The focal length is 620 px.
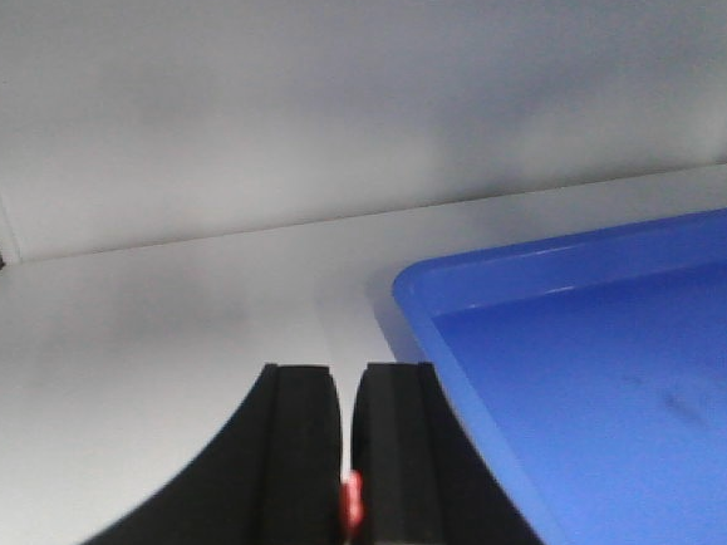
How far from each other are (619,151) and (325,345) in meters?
0.357

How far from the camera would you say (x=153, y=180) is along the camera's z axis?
0.482 metres

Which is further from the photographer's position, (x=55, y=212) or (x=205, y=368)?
(x=55, y=212)

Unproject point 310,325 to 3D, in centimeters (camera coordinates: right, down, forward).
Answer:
(-3.4, 3.4, 39.8)

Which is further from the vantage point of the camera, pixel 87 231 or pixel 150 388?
pixel 87 231

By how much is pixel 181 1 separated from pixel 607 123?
371 millimetres

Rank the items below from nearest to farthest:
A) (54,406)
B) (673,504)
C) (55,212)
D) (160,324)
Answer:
(673,504)
(54,406)
(160,324)
(55,212)

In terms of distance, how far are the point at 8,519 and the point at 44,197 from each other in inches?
10.31

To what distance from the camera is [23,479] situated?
0.994 ft

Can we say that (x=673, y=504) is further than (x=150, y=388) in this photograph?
No

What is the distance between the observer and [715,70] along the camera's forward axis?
1.820 ft

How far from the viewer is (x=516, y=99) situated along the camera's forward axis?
0.524 meters

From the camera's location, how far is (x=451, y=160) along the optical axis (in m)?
0.539

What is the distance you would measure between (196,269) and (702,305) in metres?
0.345

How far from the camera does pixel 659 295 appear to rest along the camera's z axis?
1.350 ft

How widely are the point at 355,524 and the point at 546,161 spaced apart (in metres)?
0.528

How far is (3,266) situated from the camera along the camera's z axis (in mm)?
474

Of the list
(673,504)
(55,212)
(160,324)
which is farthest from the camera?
(55,212)

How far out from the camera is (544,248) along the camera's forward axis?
16.35 inches

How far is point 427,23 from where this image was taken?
0.474m

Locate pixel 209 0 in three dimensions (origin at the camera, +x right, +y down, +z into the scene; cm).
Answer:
(-10.8, -19.0, 42.9)

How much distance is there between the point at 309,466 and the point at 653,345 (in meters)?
0.334

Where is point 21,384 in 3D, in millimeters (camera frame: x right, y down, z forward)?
(-197, 65, 360)
